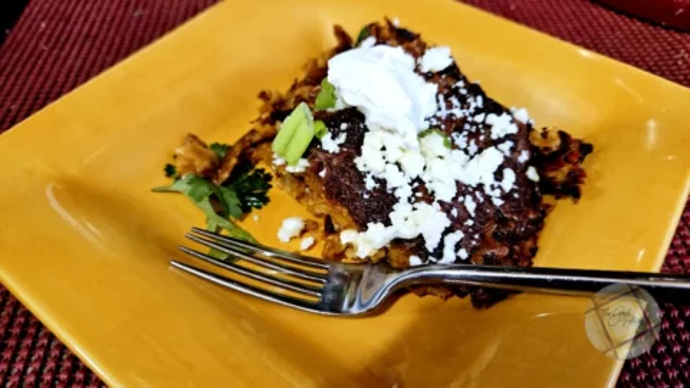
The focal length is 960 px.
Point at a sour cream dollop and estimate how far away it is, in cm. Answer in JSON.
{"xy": [384, 89], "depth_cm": 30.6}
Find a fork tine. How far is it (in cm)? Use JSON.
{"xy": [247, 289], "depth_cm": 29.8}
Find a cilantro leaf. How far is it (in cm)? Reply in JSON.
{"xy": [206, 204], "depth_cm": 32.8}
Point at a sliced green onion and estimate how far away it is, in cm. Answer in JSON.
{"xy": [291, 128], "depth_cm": 32.0}
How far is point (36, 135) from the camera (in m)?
0.312
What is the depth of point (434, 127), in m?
0.324
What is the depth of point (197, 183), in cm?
33.0
